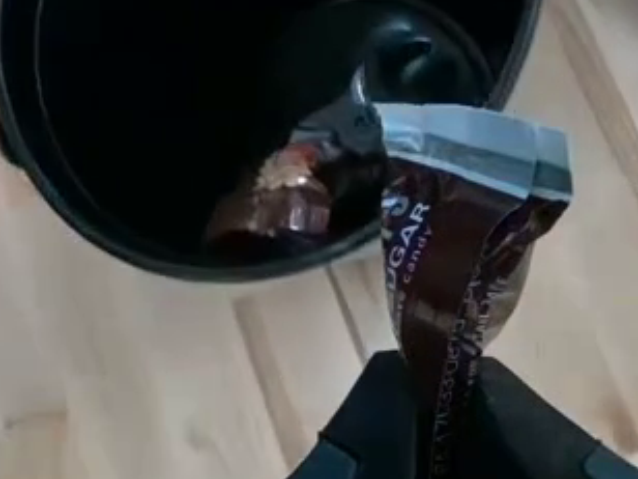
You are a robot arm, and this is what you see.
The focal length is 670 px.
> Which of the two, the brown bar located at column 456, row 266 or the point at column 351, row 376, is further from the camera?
The point at column 351, row 376 sits farther back.
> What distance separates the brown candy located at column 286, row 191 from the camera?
0.208 m from the camera.
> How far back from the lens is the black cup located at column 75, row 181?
Approximately 0.190 m.
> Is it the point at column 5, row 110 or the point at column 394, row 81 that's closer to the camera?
The point at column 5, row 110, it seems.
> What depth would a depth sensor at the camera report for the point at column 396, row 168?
It's roughly 0.090 m from the lens.
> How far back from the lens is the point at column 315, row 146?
0.238 m or so.
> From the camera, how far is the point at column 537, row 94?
It's about 0.258 m away.
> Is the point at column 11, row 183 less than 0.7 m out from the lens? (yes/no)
Yes
